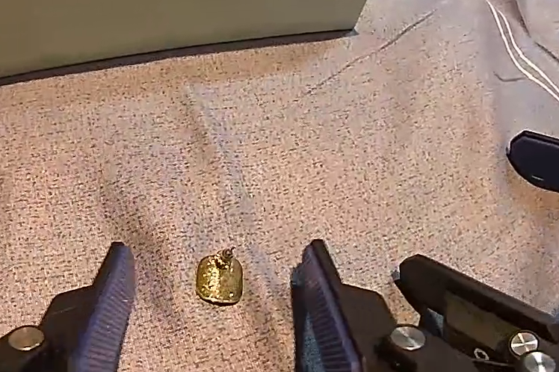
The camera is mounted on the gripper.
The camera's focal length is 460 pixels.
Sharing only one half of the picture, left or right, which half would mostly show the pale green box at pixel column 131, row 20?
left
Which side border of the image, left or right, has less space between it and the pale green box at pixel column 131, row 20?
left
